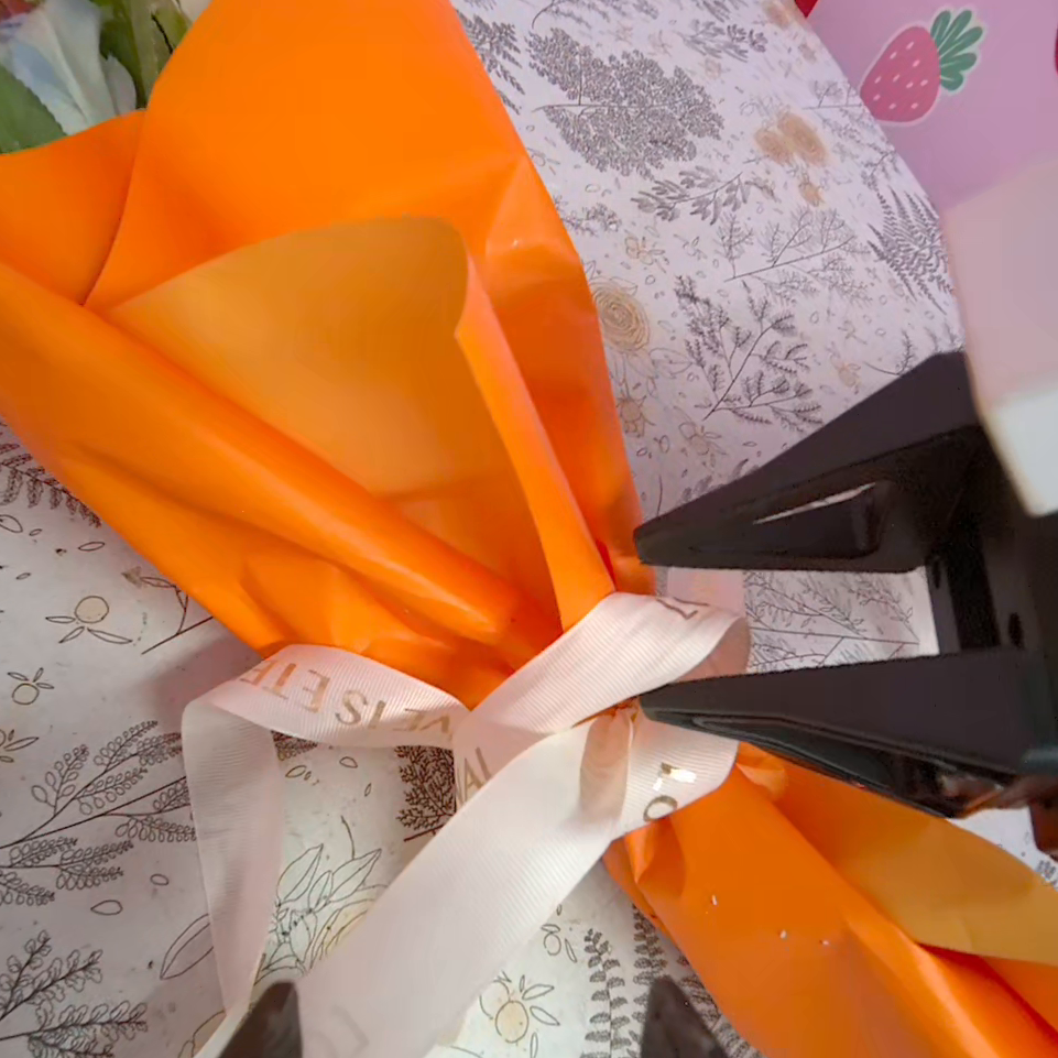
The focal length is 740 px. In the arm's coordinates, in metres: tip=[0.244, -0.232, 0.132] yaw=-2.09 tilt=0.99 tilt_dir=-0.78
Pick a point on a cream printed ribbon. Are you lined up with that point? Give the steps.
Cream printed ribbon: at (481, 806)
Where the gripper would land, going straight down: (360, 1016)
Offset right in the picture ≈ 0.020 m
Offset up in the picture ≈ 0.036 m
Picture right, in the arm's axes = (cos(yaw), sin(yaw)) = (cos(-2.09), sin(-2.09)) = (-0.496, -0.868)
Picture up, in the arm's axes = (-sin(yaw), cos(yaw)) = (0.868, -0.496)
Move = offset right × picture right + offset up × picture up = 0.020 × (-0.496, -0.868) + 0.036 × (0.868, -0.496) = (0.021, -0.035) m
New position = tip + move = (0.244, -0.232) + (0.021, -0.035) = (0.265, -0.267) m
Distance to move = √(0.021² + (-0.035)²) = 0.041 m
Lined up (within 0.02 m)? 0.041 ≥ 0.02, so no
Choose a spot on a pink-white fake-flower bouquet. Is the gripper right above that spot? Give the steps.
Pink-white fake-flower bouquet: at (47, 29)
Where the gripper would land, going straight down: (360, 1016)
Offset right in the picture ≈ -0.102 m
Offset up in the picture ≈ 0.221 m
Picture right, in the arm's axes = (cos(yaw), sin(yaw)) = (cos(-2.09), sin(-2.09)) = (-0.496, -0.868)
Picture up, in the arm's axes = (-sin(yaw), cos(yaw)) = (0.868, -0.496)
Move = offset right × picture right + offset up × picture up = -0.102 × (-0.496, -0.868) + 0.221 × (0.868, -0.496) = (0.242, -0.021) m
New position = tip + move = (0.244, -0.232) + (0.242, -0.021) = (0.486, -0.253) m
Distance to move = √(0.242² + (-0.021)²) = 0.243 m
Lined up (within 0.02 m)? 0.243 ≥ 0.02, so no
